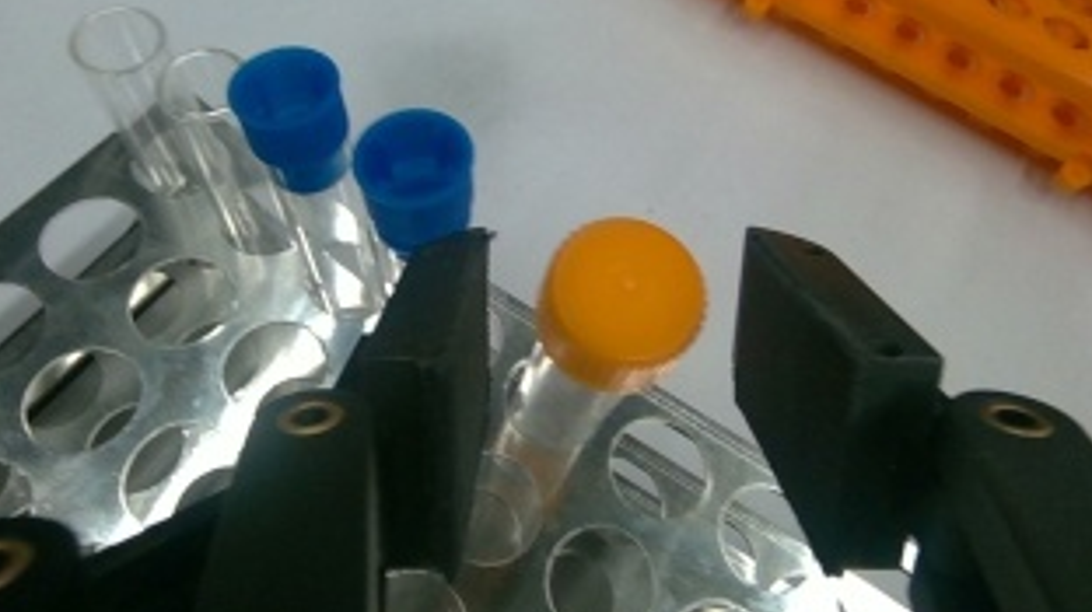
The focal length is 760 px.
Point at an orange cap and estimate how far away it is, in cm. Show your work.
Pixel: (621, 306)
Opposite edges: (584, 378), (659, 227)
Size in pixels = √((659 − 584)² + (378 − 227)²) = 169 px
True size ≈ 2.1 cm
Depth = focal length × true size / size in pixels = 760 × 2.1 / 169 = 9.4 cm
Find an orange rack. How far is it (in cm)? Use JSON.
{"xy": [1069, 19], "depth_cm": 27.1}
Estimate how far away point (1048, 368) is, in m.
0.252
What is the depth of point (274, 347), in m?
0.143
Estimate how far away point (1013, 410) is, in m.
0.068
